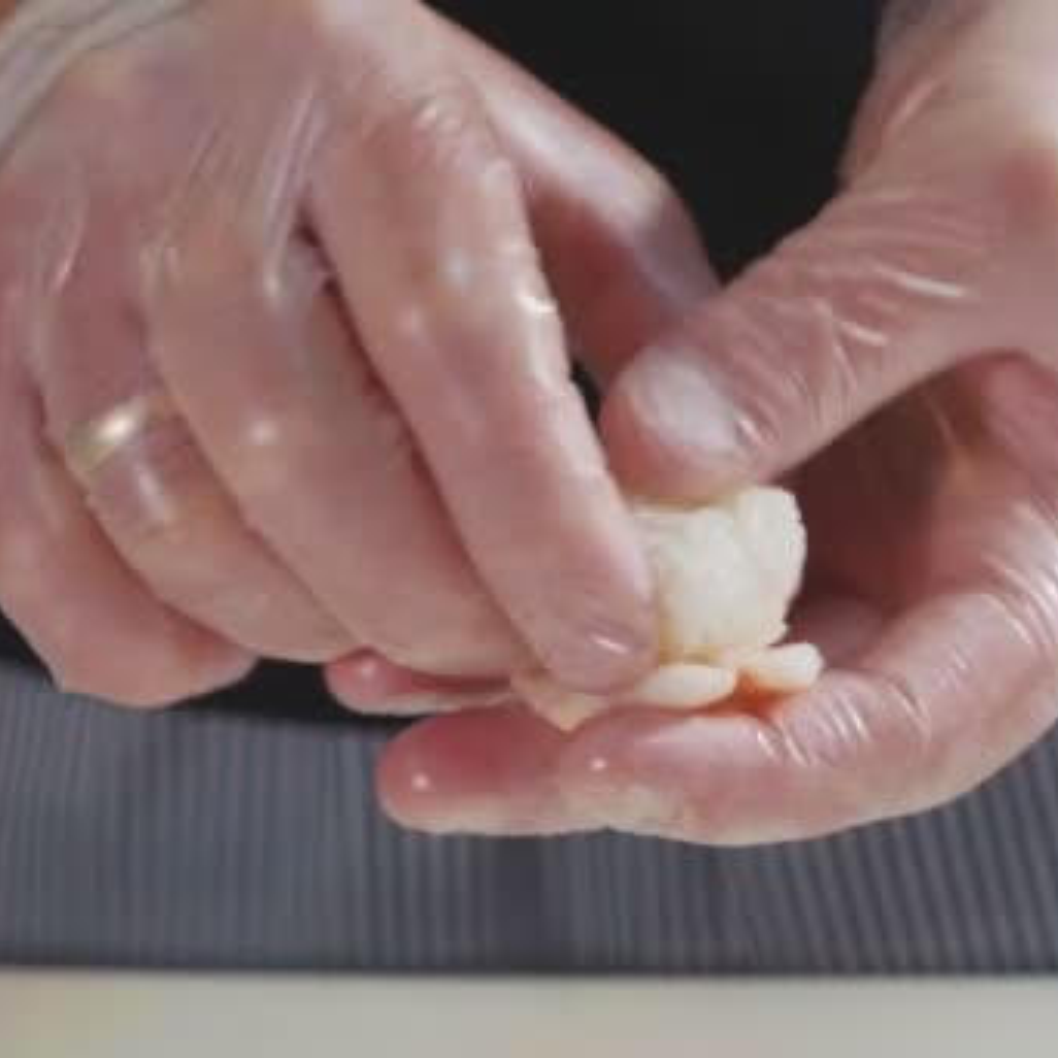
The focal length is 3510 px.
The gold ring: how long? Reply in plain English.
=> Based on the photo, the length of the gold ring is estimated at 1.8 cm.
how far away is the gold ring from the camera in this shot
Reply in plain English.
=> Relative to the camera, the gold ring sits at a depth of 50.8 cm.
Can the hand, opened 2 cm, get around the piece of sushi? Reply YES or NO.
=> NO
